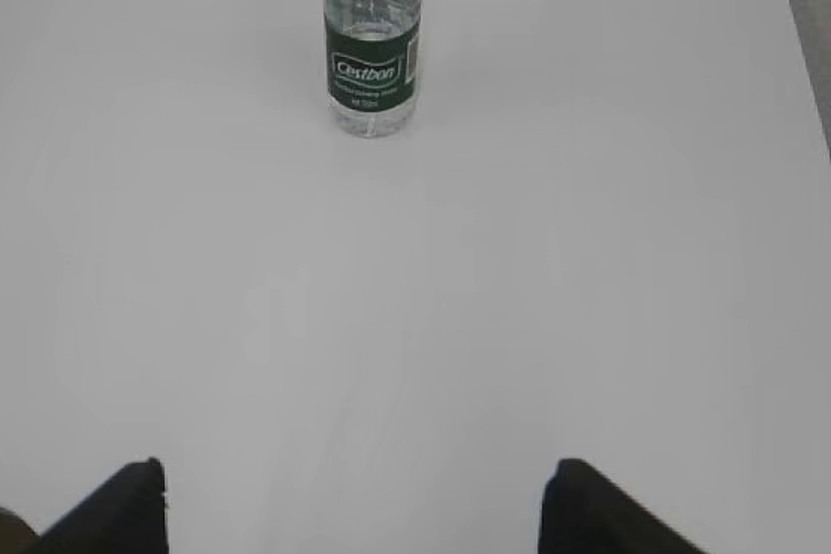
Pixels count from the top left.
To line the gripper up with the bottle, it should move 2.0 centimeters right and 3.5 centimeters up.
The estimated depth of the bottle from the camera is 43.5 centimeters.
